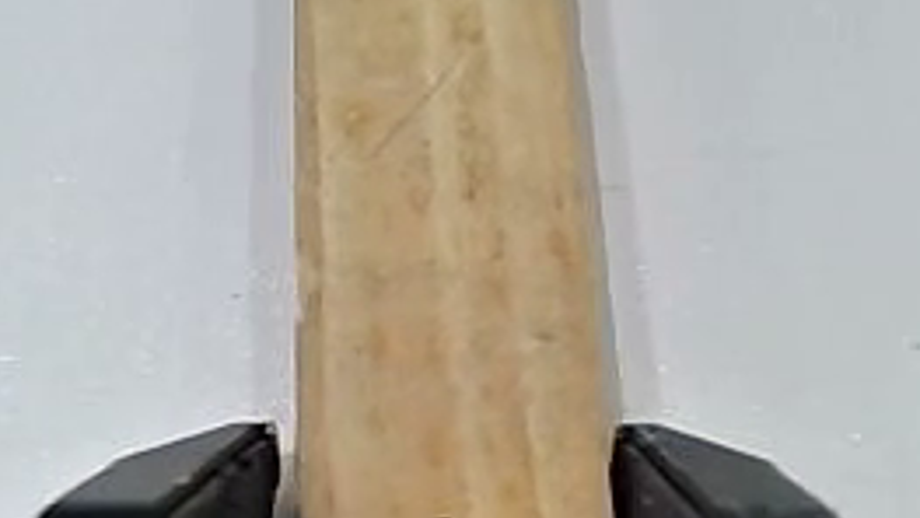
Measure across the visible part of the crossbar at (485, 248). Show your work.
Physical size: about 2.9 cm
Opposite edges: (295, 248), (599, 248)
Size in pixels = 599 - 295 = 304 px
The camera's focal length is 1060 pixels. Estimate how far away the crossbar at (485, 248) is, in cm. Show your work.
Depth = focal length * physical size / size in pixels = 1060 * 2.9 / 304 = 10.1 cm
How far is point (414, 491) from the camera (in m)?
0.094
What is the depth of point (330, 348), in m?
0.098
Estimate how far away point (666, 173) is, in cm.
11.3
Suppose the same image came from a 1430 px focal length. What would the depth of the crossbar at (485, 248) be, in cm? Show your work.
Depth = focal length * physical size / size in pixels = 1430 * 2.9 / 304 = 13.6 cm
